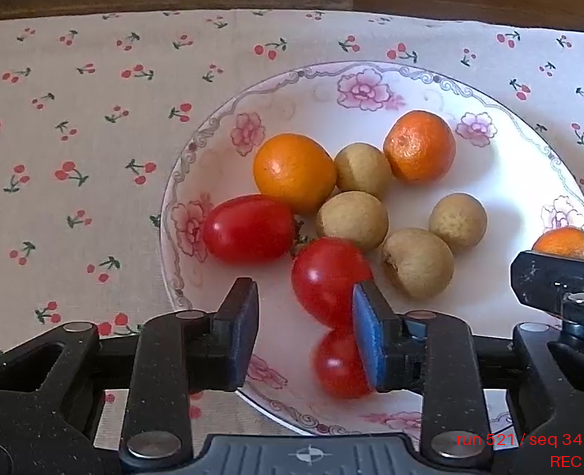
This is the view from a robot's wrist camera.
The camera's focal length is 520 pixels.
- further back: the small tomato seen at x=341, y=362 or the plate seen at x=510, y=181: plate
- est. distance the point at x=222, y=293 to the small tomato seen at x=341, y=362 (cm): 5.4
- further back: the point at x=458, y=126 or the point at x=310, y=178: point at x=458, y=126
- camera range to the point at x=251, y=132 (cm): 23.4
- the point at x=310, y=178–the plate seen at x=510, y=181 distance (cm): 10.2
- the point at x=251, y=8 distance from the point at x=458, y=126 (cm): 16.4
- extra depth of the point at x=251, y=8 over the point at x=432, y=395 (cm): 24.2
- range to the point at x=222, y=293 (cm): 20.0
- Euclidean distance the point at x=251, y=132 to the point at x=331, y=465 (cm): 19.0
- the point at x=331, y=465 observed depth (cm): 6.2
